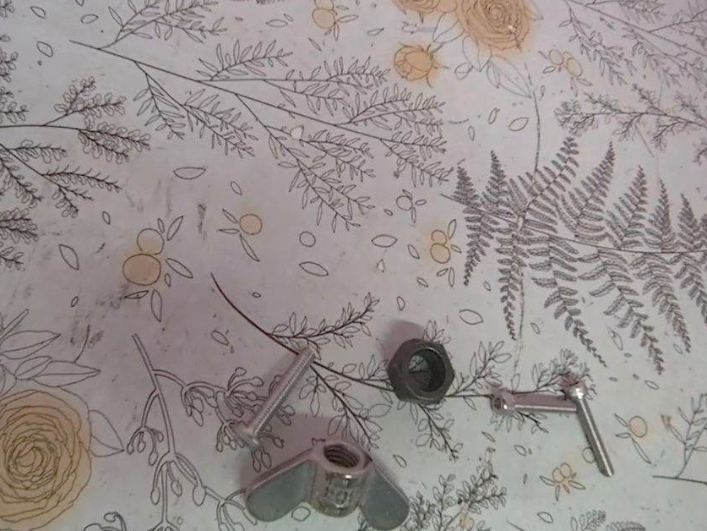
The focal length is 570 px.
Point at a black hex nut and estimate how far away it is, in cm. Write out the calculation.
Pixel: (419, 367)
Edge pixels: (390, 363), (453, 379)
Size in the image = sqrt((453 - 390)^2 + (379 - 363)^2) = 65 px
Physical size: about 2.5 cm
Depth = focal length * physical size / size in the image = 570 * 2.5 / 65 = 21.9 cm
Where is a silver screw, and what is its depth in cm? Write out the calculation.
Pixel: (244, 430)
Edge pixels: (241, 440), (317, 351)
Size in the image = sqrt((317 - 241)^2 + (440 - 351)^2) = 117 px
Physical size: about 3.9 cm
Depth = focal length * physical size / size in the image = 570 * 3.9 / 117 = 19.0 cm
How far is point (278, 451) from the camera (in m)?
0.20
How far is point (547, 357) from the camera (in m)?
0.23
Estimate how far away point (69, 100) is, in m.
0.21
